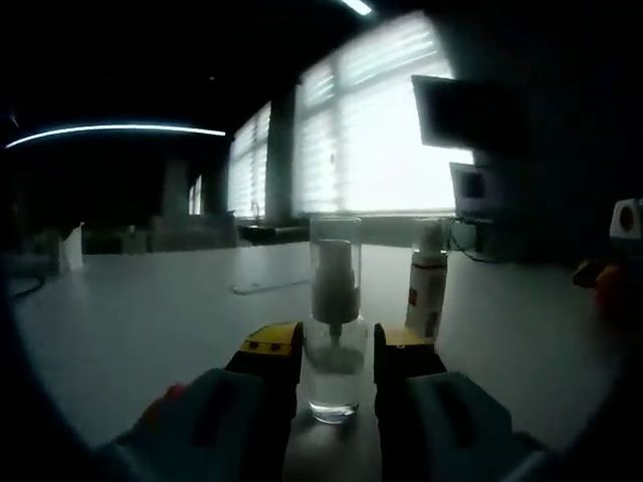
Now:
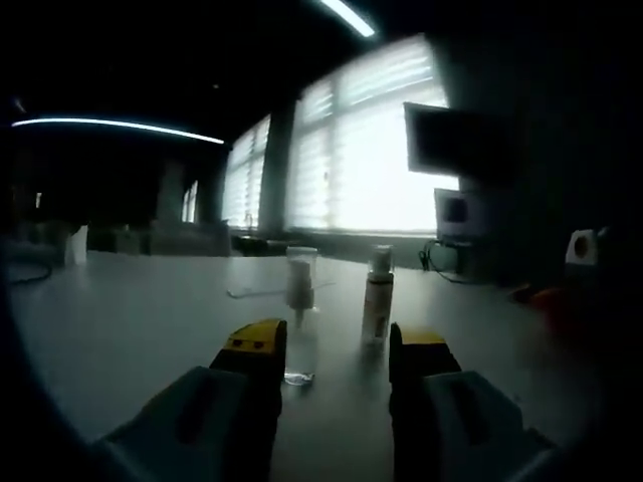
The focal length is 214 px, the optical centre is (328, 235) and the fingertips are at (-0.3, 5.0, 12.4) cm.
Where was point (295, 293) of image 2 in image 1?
[327, 291]
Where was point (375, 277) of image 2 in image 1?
[423, 259]
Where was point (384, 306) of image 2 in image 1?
[436, 297]
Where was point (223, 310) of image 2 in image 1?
[233, 307]
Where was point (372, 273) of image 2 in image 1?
[415, 253]
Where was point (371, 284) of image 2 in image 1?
[418, 269]
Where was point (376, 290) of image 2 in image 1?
[425, 276]
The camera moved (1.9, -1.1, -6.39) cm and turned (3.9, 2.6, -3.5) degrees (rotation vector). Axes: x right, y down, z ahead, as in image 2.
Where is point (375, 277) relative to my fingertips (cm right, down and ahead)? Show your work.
Match in image 1: (423, 259)
Lens distortion: too large to triangulate
Estimated depth: about 23.2 cm
Right of the camera: about 5.2 cm
Down from the camera: about 4.7 cm
From the fingertips = (right, down, depth) - fingertips = (5.2, 4.7, 23.2) - (-0.3, 5.0, 12.4) = (5.5, -0.3, 10.8) cm
Would the fingertips close on that exact spot? no
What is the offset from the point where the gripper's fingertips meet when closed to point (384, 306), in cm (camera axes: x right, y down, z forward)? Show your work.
Match in image 1: (436, 297)
Lens distortion: too large to triangulate
Estimated depth: about 22.5 cm
Right of the camera: about 6.2 cm
Down from the camera: about 8.0 cm
From the fingertips = (right, down, depth) - fingertips = (6.2, 8.0, 22.5) - (-0.3, 5.0, 12.4) = (6.5, 3.0, 10.1) cm
Would the fingertips close on that exact spot? no
